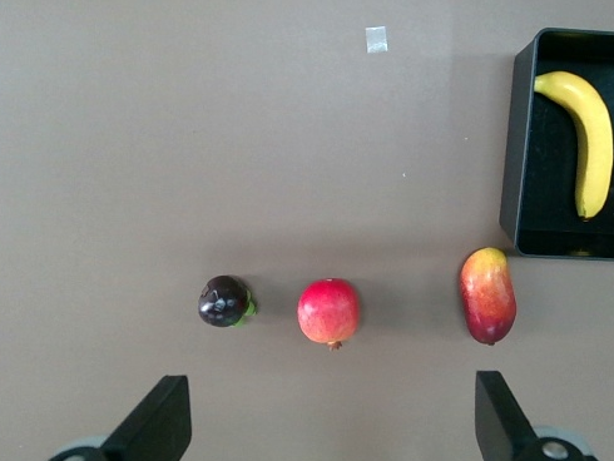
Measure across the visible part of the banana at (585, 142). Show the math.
Real size ~ 16.1 cm
Edge pixels: (561, 71), (605, 199)
Apparent size = sqrt((605 - 561)**2 + (199 - 71)**2) = 135 px
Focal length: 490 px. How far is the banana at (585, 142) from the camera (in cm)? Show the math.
Distance from the camera = focal length * real size / apparent size = 490 * 16.1 / 135 = 58.4 cm
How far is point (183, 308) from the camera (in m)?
0.639
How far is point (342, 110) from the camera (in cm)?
59.9
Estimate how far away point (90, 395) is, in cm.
65.9
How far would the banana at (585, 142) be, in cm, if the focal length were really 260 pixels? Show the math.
Distance from the camera = focal length * real size / apparent size = 260 * 16.1 / 135 = 31.0 cm
